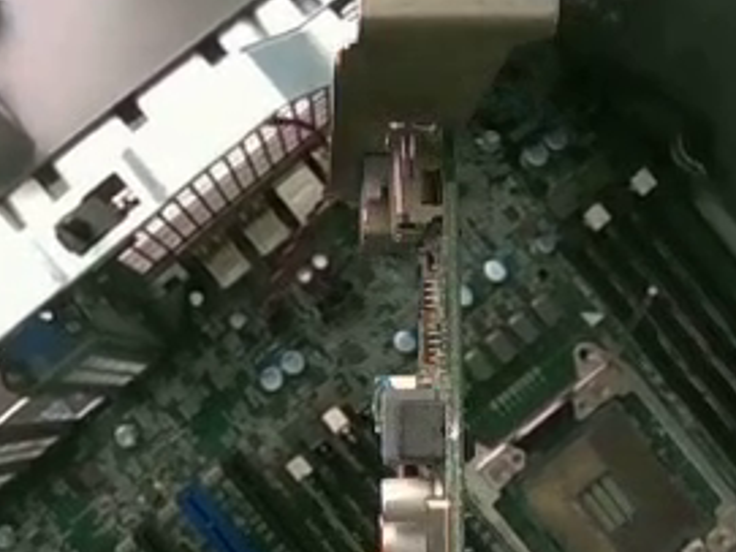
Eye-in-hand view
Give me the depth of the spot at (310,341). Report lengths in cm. 38.7 cm
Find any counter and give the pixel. I can't spot any counter.
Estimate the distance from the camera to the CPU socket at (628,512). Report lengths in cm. 37.9 cm
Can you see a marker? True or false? false
